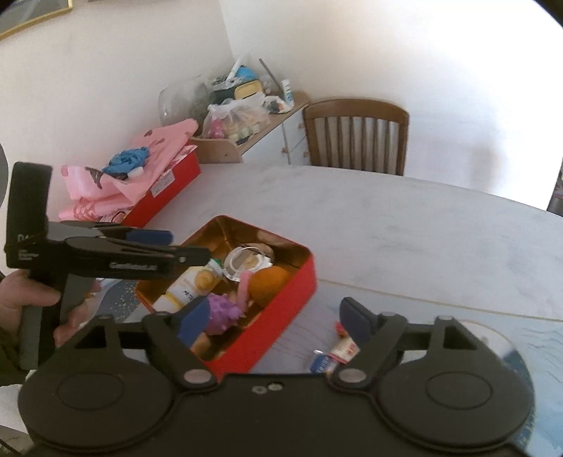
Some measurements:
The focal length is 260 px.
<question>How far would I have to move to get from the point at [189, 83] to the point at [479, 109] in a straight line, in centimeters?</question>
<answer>112.1 cm or so.</answer>
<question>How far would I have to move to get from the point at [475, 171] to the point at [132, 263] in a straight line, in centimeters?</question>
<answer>128.7 cm or so.</answer>
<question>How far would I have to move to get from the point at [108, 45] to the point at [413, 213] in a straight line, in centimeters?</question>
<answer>90.8 cm or so.</answer>
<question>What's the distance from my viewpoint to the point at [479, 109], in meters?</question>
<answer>0.722 m, roughly.</answer>
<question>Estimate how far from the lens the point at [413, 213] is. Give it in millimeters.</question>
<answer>It's roughly 412 mm from the lens.</answer>
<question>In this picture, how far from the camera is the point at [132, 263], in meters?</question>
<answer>It's 0.166 m away.</answer>
